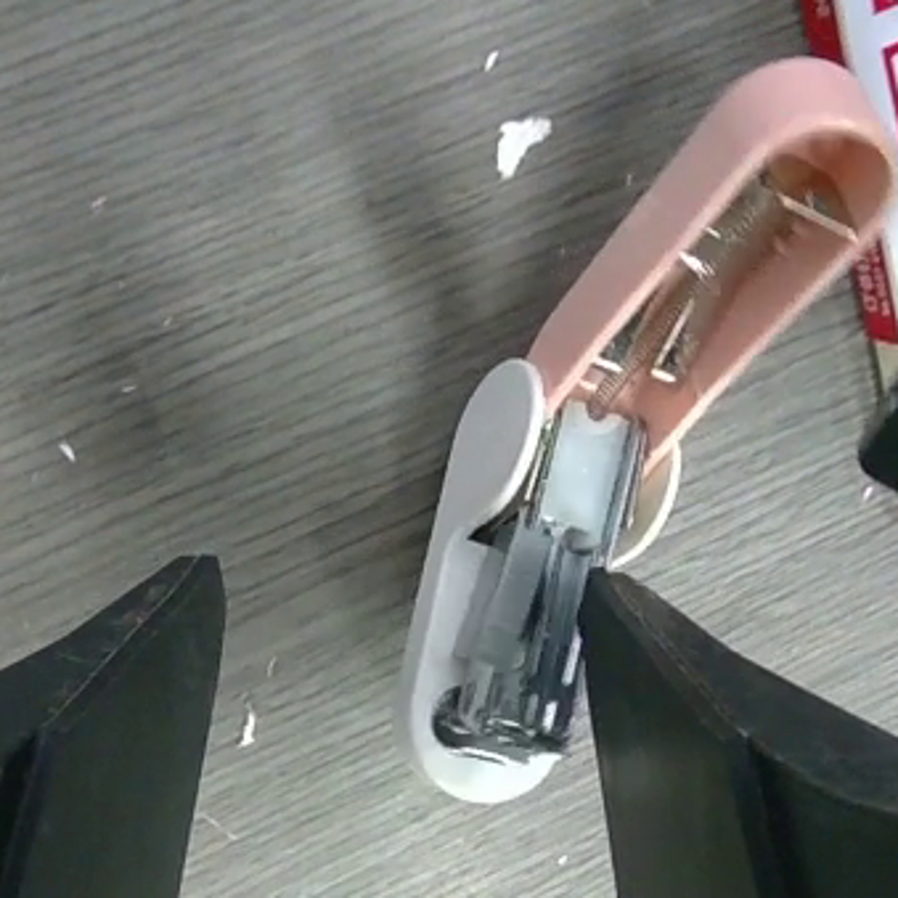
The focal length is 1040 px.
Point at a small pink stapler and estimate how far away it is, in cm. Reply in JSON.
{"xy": [774, 194], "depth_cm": 13.2}
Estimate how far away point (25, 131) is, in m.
0.141
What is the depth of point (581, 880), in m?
0.209
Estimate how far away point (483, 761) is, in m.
0.152
